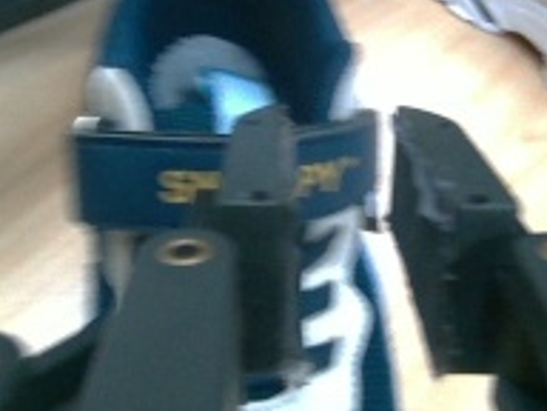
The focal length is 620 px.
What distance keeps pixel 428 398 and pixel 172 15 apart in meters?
0.147

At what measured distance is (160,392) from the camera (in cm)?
5.8

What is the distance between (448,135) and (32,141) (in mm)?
182

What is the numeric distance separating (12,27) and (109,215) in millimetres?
183

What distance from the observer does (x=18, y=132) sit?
0.782 feet

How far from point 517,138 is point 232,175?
22.2 cm

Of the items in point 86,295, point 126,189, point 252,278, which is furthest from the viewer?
point 86,295

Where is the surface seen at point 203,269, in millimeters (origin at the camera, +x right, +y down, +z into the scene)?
(-8, 8, 74)

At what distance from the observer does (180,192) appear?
115mm

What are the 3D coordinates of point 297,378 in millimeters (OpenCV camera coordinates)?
(6, 41, 149)

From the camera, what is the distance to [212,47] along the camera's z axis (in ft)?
0.623

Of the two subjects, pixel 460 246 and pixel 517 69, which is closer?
pixel 460 246

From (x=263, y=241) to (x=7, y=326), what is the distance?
14.8 cm

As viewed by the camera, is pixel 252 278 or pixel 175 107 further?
pixel 175 107

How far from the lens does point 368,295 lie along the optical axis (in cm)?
16.6

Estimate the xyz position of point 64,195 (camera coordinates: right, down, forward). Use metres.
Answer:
(-0.076, -0.004, 0.227)

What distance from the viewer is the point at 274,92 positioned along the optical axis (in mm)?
188

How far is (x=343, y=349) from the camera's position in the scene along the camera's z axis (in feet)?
0.509

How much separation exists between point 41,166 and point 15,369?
7.13 inches

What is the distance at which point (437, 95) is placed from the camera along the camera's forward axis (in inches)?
11.09

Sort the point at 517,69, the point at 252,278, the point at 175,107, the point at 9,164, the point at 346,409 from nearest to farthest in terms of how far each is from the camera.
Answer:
the point at 252,278 → the point at 346,409 → the point at 175,107 → the point at 9,164 → the point at 517,69

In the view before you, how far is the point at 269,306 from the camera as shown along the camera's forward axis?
0.084 metres
